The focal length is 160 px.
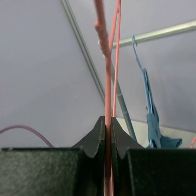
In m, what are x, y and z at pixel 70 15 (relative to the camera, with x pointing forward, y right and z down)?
(0.887, -0.150, -0.455)

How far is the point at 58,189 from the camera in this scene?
0.029 metres

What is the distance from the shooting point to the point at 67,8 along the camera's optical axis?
0.875m

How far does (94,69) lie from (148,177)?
39.28 inches

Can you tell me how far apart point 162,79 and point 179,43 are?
0.181 m

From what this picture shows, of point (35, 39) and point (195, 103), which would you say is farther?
point (35, 39)

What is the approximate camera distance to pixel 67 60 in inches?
36.07

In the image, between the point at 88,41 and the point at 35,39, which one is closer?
the point at 35,39

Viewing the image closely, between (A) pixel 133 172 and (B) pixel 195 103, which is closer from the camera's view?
(A) pixel 133 172

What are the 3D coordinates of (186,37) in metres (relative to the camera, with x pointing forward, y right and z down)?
(0.539, 0.311, -0.214)

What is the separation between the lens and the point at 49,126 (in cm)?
87.9

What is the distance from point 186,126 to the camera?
738 millimetres

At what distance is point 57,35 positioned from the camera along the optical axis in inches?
34.24

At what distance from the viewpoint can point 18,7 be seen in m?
0.751

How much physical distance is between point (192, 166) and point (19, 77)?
33.27 inches

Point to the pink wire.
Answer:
[107, 81]

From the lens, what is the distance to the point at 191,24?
0.322 metres

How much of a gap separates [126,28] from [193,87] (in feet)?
1.223
